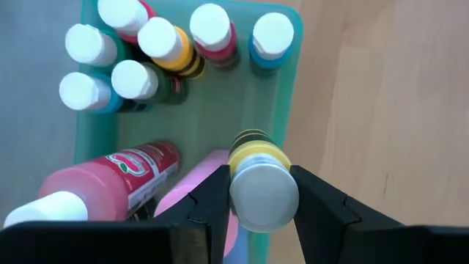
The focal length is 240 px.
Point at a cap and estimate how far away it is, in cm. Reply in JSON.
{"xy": [274, 31], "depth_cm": 15.5}
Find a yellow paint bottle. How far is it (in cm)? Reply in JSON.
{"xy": [165, 44], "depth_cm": 16.2}
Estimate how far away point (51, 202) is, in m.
0.119
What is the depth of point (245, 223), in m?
0.088
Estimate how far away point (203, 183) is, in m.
0.084
